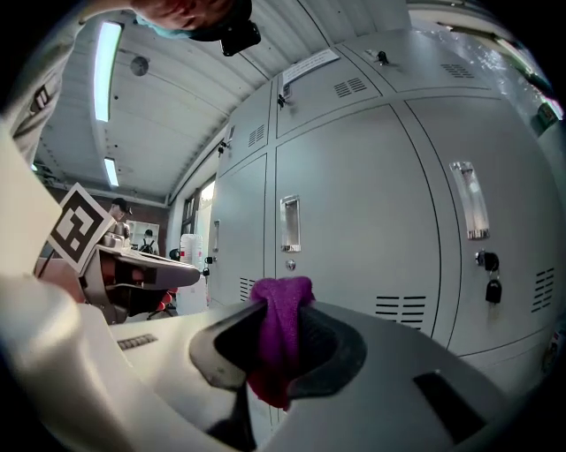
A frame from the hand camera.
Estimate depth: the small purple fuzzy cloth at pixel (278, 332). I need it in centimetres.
7.6
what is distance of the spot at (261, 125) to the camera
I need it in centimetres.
36.2
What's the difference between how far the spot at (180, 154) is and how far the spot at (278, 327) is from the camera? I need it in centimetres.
184.5
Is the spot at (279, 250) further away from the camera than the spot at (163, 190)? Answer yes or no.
no
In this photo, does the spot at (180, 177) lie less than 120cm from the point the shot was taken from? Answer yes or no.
no
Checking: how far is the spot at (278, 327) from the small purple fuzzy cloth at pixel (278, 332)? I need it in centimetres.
0.4
